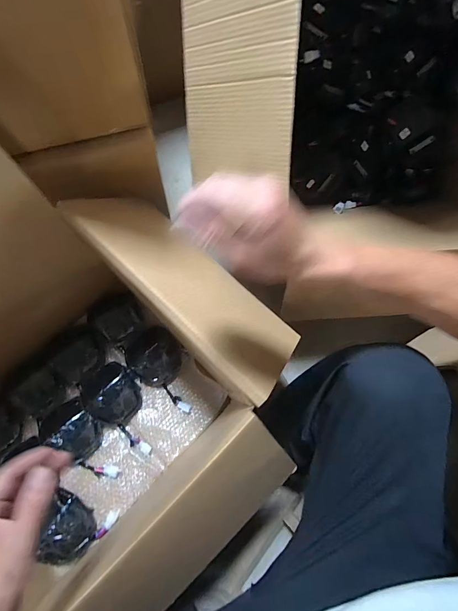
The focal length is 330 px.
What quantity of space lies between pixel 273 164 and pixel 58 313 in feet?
2.20

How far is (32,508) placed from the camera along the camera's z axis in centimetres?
32.0

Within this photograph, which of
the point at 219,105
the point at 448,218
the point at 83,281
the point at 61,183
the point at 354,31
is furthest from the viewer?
the point at 83,281

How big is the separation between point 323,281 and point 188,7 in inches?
18.42

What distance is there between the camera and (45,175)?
53.5cm

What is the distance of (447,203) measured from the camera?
79.1cm

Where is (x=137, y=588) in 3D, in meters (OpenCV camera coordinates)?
(-0.127, 0.387, 0.456)

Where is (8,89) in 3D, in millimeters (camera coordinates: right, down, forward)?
(-280, -274, 396)

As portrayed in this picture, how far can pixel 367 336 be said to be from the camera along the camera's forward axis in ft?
2.40

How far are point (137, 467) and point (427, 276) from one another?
0.74 metres

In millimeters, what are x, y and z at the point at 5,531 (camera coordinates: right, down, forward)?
(-204, 206, 299)

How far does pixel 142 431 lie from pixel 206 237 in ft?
2.11

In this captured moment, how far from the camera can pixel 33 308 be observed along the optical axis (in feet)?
2.54

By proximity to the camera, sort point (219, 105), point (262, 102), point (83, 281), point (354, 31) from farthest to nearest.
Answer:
point (83, 281), point (354, 31), point (219, 105), point (262, 102)

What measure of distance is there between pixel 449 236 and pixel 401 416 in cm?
64.8

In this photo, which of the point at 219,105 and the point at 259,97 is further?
the point at 219,105

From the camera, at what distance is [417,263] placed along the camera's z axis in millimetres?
309

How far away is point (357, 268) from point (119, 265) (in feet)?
1.04

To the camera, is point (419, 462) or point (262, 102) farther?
point (262, 102)

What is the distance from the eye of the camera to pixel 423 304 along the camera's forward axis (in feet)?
1.04

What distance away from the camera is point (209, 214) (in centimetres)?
27.3

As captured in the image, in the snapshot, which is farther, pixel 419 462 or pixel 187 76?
pixel 187 76

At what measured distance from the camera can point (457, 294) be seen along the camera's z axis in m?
0.30
